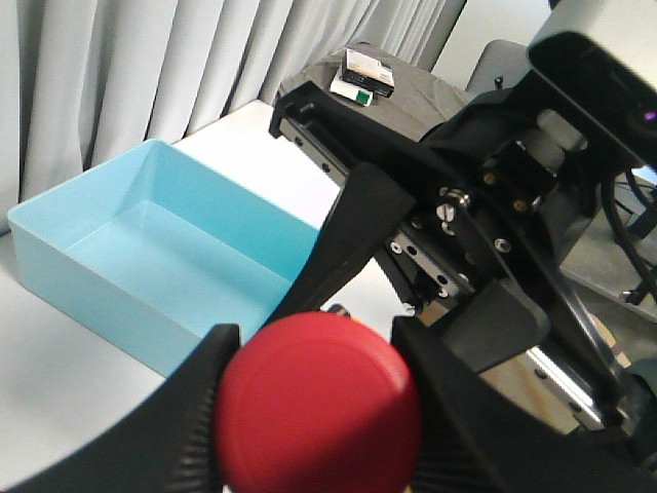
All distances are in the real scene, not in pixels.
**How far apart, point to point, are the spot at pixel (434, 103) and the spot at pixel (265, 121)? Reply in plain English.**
Roughly 58.6 cm in a straight line.

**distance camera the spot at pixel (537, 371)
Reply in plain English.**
Close to 17.3 cm.

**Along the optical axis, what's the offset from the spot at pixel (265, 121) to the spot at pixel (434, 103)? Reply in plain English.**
The spot at pixel (434, 103) is farther by 38.6 cm.

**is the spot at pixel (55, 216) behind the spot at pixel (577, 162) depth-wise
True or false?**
true

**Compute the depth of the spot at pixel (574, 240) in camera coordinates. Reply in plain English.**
18.2 cm, roughly.

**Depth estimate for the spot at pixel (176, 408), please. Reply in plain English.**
Its depth is about 7.9 cm.

